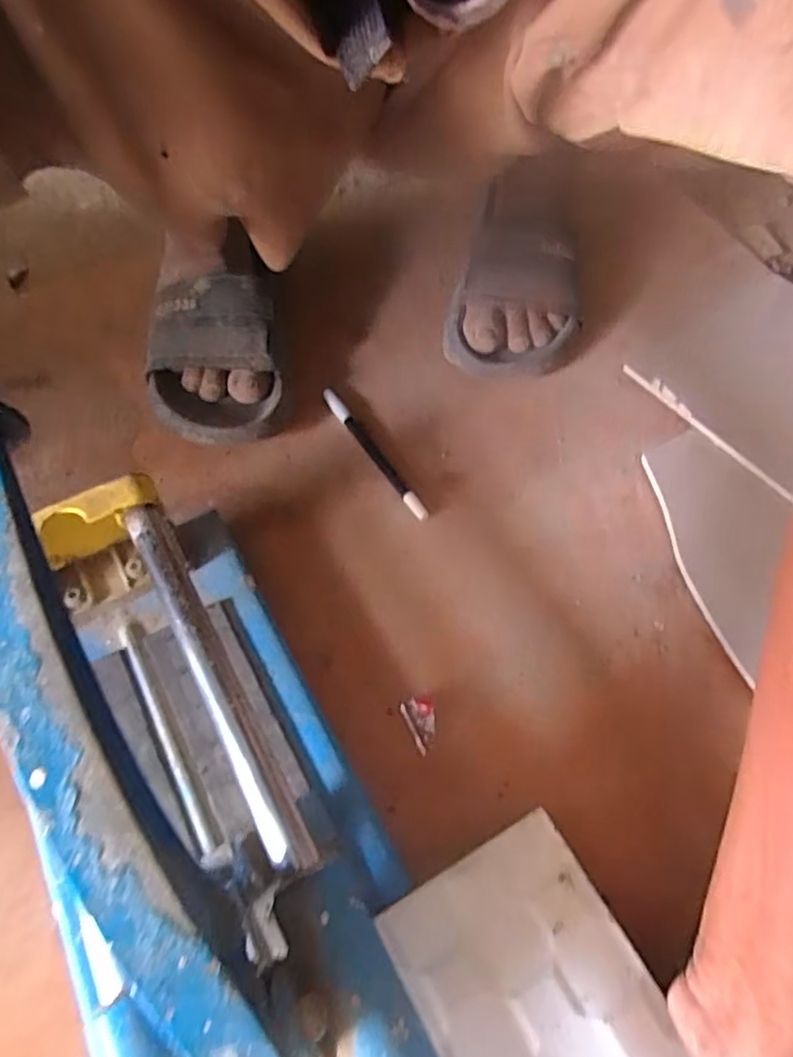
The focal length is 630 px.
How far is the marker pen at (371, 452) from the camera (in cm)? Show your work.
Opposite edges: (324, 391), (426, 519)
Physical span across the line of sight ≈ 13.1 cm
Span in pixels = √((426 − 324)² + (519 − 391)²) = 164 px
Distance from the camera = focal length × physical span ÷ span in pixels = 630 × 13.1 ÷ 164 = 50.3 cm
